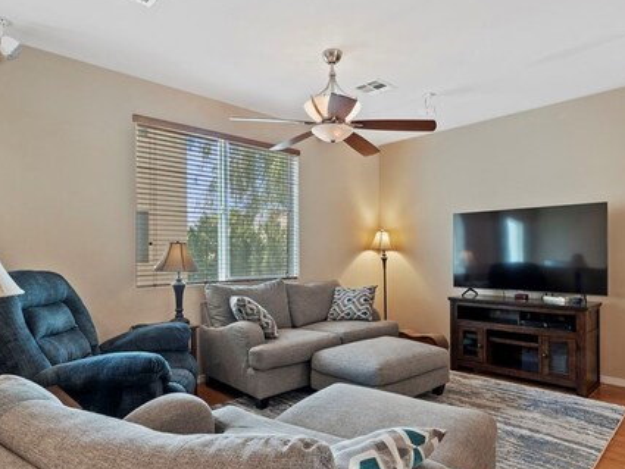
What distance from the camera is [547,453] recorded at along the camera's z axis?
2373mm

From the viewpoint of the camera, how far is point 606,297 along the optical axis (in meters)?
3.73

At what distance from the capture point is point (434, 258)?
5.03 meters

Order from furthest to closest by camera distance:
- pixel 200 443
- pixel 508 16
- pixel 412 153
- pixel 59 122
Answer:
pixel 412 153, pixel 59 122, pixel 508 16, pixel 200 443

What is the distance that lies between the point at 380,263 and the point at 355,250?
0.50 metres

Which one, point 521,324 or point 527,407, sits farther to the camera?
point 521,324

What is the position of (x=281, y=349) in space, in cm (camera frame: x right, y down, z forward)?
(-23, 87, 321)

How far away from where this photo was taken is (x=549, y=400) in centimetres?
322

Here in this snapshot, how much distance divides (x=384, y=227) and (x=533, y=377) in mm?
2607

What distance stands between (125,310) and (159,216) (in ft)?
2.72

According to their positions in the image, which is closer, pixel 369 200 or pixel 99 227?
pixel 99 227

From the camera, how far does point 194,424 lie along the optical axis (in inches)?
55.7

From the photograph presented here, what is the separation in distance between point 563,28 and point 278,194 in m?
2.85

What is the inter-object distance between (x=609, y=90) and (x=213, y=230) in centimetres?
380

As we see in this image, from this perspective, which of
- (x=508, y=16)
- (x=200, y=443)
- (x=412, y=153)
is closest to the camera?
(x=200, y=443)

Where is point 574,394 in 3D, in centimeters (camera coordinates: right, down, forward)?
(215, 132, 337)

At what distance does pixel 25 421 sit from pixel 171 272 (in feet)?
9.24

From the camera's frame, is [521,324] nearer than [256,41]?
No

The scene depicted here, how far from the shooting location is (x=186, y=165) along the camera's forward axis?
3.91 metres

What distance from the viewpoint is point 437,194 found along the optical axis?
5035 mm

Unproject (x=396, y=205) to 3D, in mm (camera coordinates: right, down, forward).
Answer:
(1087, -367, 5499)

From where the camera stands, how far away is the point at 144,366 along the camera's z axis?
2091 millimetres

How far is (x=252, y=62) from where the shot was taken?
10.9 ft
